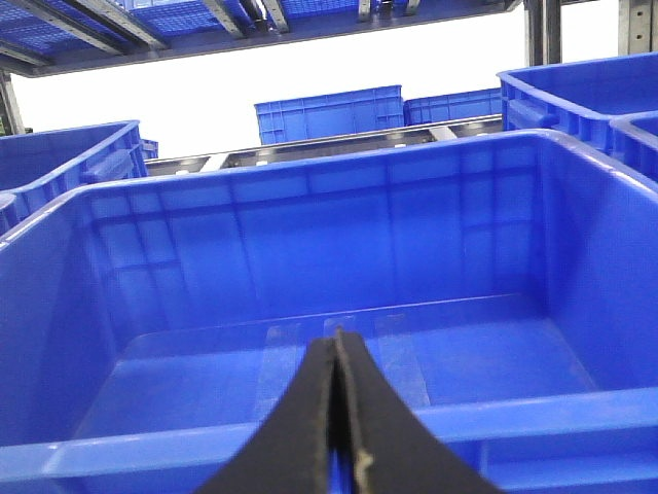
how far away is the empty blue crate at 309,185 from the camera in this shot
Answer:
approximately 450 millimetres
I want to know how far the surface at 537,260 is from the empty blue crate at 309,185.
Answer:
approximately 220 millimetres
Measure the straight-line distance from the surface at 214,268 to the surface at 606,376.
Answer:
approximately 336 millimetres
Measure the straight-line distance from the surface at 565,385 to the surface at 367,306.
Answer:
approximately 186 millimetres
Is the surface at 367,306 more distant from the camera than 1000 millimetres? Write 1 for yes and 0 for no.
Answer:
0
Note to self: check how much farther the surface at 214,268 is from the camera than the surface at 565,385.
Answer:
approximately 94 millimetres
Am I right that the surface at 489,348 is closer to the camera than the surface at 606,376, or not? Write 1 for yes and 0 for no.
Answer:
0
